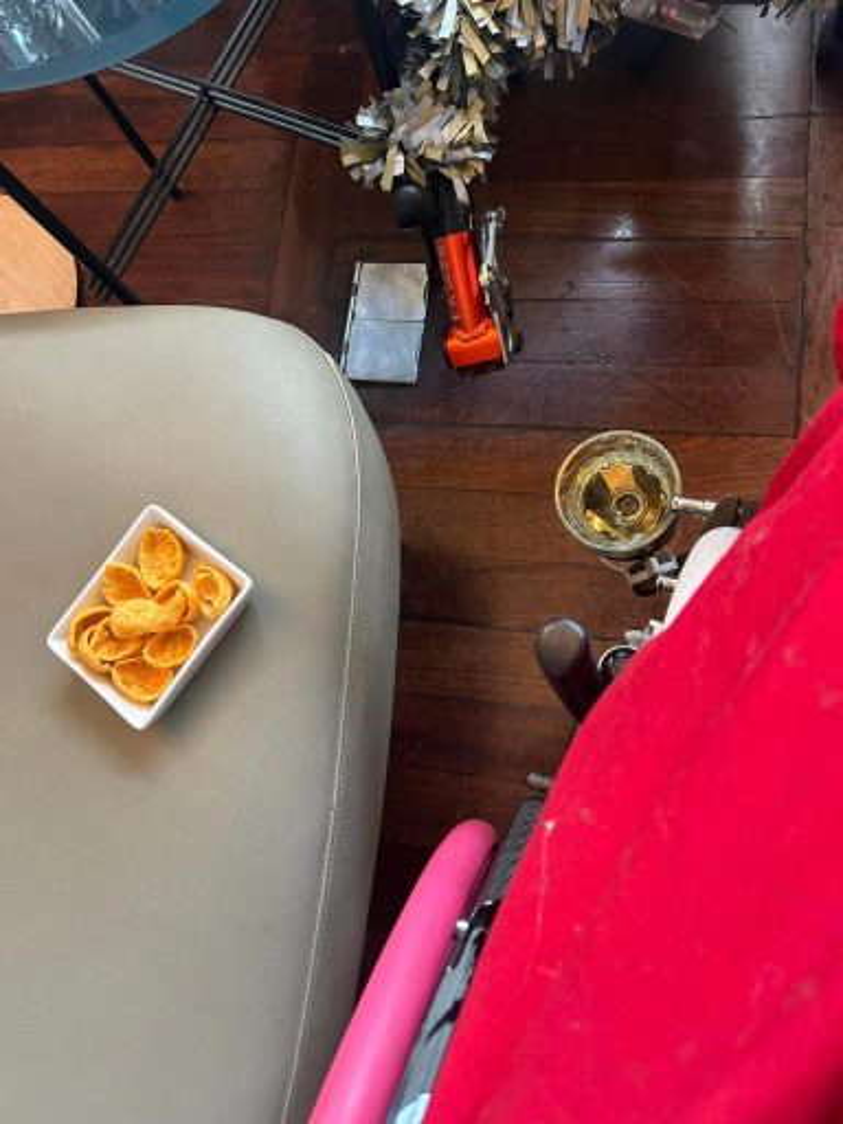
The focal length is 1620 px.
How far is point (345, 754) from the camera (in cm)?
87.4
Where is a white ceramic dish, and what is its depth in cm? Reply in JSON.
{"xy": [203, 626], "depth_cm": 88.9}
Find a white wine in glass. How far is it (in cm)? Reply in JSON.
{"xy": [620, 495], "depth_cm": 102.9}
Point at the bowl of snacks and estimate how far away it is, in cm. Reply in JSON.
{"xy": [150, 615], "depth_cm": 88.5}
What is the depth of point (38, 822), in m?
0.88
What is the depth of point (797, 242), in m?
1.14
